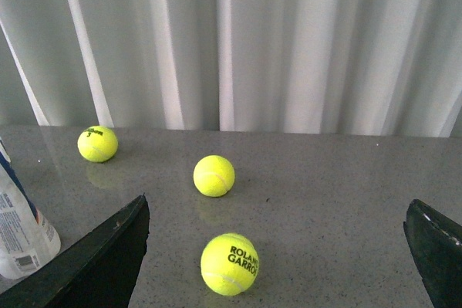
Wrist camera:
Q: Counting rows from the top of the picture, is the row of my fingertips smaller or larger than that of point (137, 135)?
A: larger
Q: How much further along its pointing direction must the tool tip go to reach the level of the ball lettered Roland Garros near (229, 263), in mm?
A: 141
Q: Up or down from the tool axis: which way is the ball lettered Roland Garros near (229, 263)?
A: down
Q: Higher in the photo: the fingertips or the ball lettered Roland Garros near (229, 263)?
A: the fingertips
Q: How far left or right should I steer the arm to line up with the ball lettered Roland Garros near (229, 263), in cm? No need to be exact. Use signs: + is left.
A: +3
